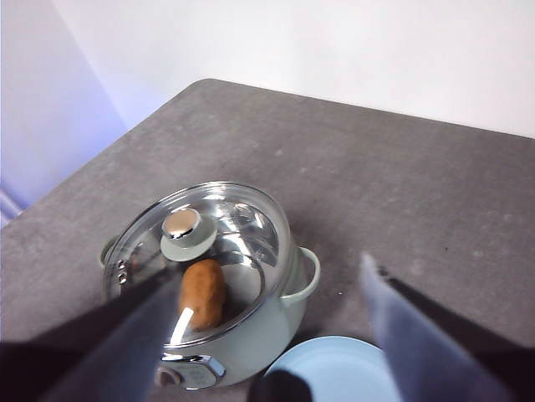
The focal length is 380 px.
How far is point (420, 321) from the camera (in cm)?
9.9
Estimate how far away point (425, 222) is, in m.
0.59
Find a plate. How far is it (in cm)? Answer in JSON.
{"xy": [340, 368], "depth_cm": 46.3}
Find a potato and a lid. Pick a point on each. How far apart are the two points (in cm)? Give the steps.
Potato: pixel (203, 295), depth ~ 46.4 cm
Lid: pixel (227, 225), depth ~ 56.3 cm
Difference in the image plane ~ 8.0 cm
Depth difference = 56.3 - 46.4 = 9.9 cm
Distance = sqrt(difference in the image plane**2 + depth difference**2) = sqrt(8.0**2 + 9.9**2) = 12.7 cm
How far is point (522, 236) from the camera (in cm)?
53.7
